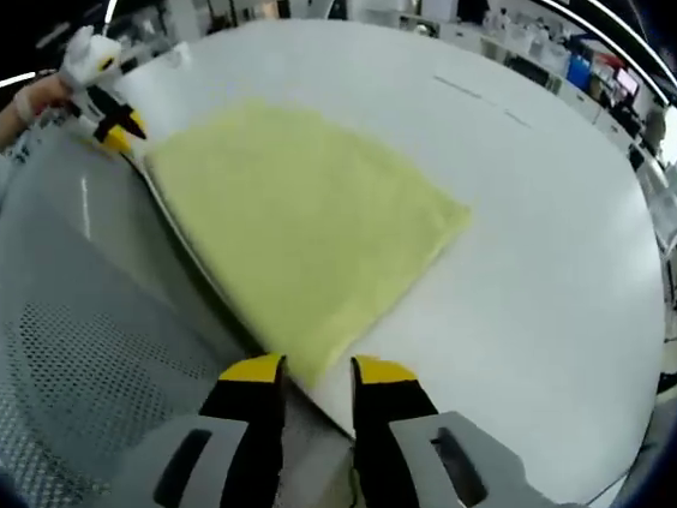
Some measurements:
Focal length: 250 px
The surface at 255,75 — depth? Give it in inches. About 17.4 inches from the camera.
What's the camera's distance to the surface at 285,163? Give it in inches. Looks like 10.3 inches.
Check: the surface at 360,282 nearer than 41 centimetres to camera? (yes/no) yes
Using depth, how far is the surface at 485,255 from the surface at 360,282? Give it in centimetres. I get 12.1 centimetres.
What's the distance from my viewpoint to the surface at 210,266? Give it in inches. Roughly 7.7 inches.
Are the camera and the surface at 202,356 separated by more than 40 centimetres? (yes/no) no
